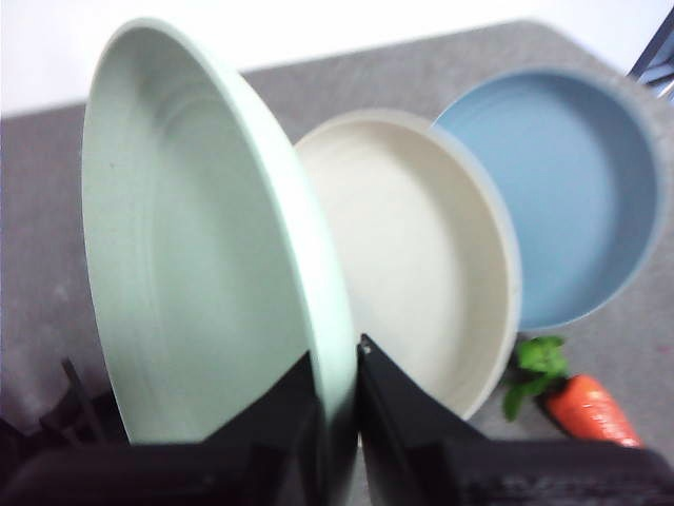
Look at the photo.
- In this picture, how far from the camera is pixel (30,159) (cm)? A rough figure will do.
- 45 centimeters
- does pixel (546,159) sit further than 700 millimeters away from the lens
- No
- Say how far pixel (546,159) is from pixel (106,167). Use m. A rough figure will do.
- 0.32 meters
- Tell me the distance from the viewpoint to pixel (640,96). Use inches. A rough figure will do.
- 31 inches
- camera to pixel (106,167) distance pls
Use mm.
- 206 millimeters
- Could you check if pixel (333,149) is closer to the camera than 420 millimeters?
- Yes
